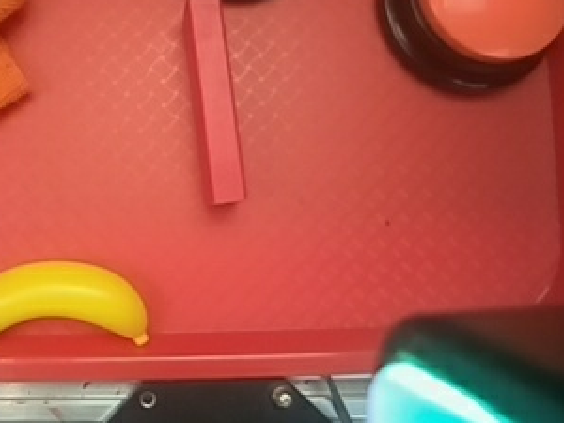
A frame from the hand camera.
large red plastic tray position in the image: x=408, y=243
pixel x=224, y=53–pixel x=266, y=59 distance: 2.9 centimeters.
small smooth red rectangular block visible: YES.
